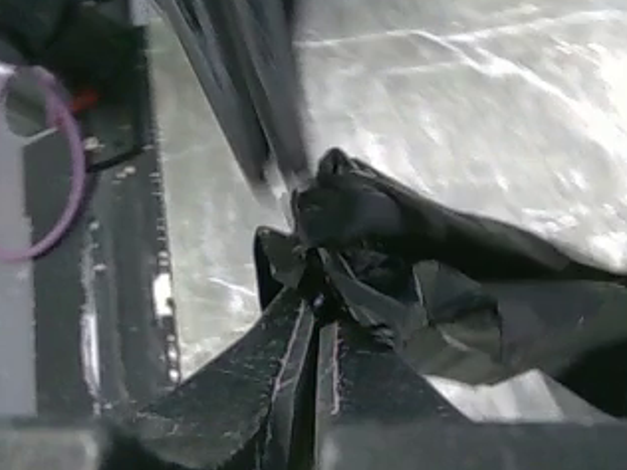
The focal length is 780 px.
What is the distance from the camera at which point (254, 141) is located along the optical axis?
12.7cm

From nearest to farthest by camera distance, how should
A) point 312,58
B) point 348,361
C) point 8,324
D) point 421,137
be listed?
point 348,361 < point 421,137 < point 312,58 < point 8,324

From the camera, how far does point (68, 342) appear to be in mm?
579

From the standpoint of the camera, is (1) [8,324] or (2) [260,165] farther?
(1) [8,324]

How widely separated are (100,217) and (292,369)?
1.742ft

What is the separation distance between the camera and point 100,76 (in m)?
0.622

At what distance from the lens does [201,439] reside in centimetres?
7.3

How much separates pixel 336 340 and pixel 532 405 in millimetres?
354

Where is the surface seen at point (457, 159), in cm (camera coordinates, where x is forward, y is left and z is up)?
(49.0, -9.1, 4.8)

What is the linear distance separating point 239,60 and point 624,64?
0.400m

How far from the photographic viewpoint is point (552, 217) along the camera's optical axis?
1.485 ft

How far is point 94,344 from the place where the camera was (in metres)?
0.569

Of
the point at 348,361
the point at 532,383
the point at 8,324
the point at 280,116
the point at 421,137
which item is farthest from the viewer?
the point at 8,324

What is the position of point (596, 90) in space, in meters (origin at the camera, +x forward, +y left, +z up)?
(0.462, -0.172, 0.088)

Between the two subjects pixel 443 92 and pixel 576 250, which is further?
pixel 443 92

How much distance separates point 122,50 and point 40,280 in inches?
7.53

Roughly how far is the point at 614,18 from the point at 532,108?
76 mm

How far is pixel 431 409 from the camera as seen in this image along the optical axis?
0.264ft

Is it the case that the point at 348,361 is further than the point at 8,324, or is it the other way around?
the point at 8,324

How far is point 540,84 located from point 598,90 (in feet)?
0.117

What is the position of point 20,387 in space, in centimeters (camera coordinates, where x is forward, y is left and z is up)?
(58.7, 21.3, -11.1)

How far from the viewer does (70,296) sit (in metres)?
0.590

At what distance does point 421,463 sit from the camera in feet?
0.108
